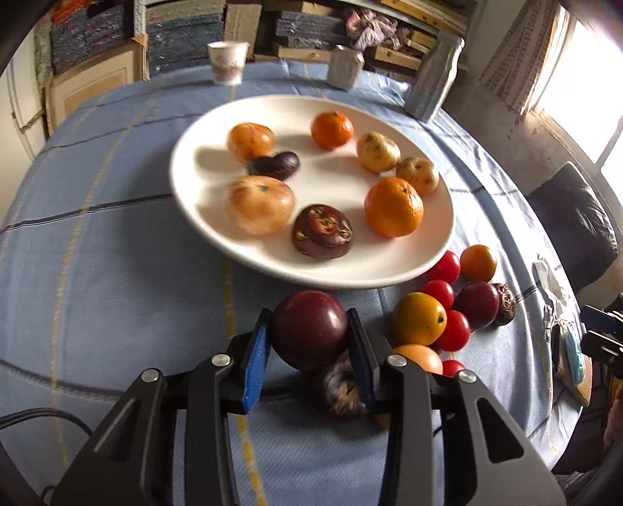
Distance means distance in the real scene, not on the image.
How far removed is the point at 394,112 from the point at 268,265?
41.8 centimetres

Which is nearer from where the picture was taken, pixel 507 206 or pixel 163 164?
pixel 163 164

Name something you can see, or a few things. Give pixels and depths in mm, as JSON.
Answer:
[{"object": "blue tablecloth", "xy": [117, 273], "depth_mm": 138}, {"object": "small dark fruit", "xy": [275, 166], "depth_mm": 165}, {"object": "wrinkled dark fruit", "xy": [339, 385], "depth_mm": 114}, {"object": "dark red plum", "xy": [310, 329], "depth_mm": 100}, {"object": "white plate", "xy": [203, 164], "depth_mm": 182}, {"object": "small orange", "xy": [478, 264], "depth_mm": 173}]

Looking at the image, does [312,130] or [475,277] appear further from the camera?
[312,130]

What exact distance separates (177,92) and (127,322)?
15.87 inches

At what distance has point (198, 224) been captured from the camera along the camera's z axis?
0.417 feet

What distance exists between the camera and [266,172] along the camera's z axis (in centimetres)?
16.4

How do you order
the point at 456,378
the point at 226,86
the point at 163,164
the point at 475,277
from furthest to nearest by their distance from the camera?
1. the point at 226,86
2. the point at 163,164
3. the point at 475,277
4. the point at 456,378

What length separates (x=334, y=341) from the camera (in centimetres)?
10.2

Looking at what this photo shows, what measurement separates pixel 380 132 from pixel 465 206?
0.145 meters

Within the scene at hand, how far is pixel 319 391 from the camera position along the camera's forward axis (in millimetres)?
111

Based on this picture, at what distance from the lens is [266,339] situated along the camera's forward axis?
0.351 feet

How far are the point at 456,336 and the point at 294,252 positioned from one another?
5.04 inches

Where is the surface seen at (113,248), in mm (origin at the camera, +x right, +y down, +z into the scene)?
(-157, -7, 147)

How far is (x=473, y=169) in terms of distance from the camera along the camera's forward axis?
32.5 cm

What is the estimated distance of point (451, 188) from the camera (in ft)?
0.888

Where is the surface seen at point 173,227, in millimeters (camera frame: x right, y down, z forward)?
(-106, -23, 168)

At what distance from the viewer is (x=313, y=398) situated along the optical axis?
112 mm
